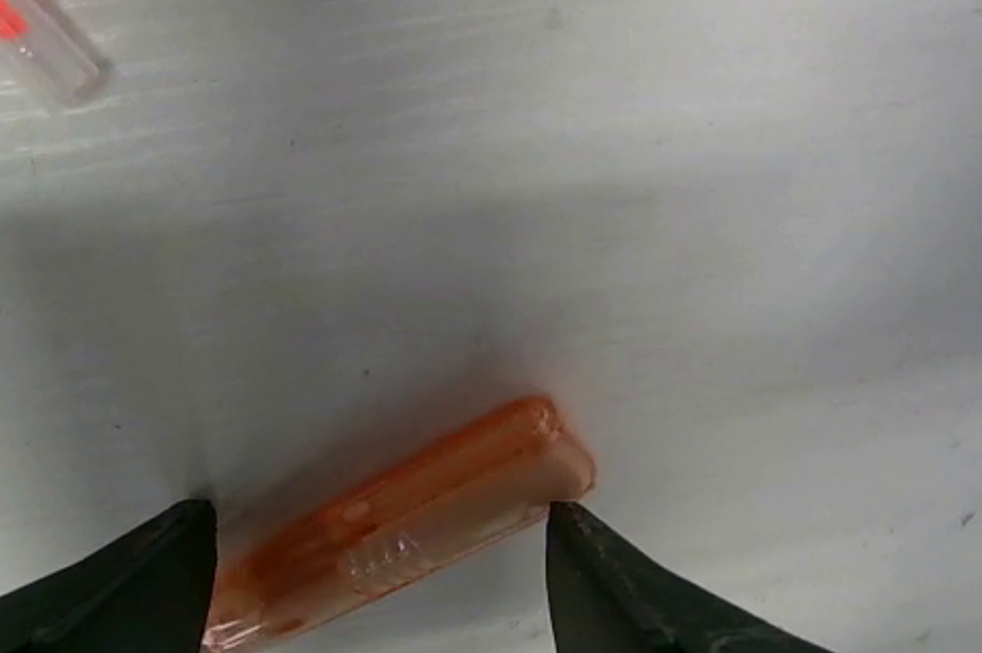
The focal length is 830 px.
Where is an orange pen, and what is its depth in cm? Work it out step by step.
Location: (479, 485)
Opposite edges: (361, 484), (413, 581)
Apparent size = √((413 − 361)² + (581 − 484)²) = 110 px
True size ≈ 2.1 cm
Depth = focal length × true size ÷ apparent size = 830 × 2.1 ÷ 110 = 15.8 cm
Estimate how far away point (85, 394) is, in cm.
12.8
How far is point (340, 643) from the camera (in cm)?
18.3
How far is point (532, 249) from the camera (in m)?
0.128
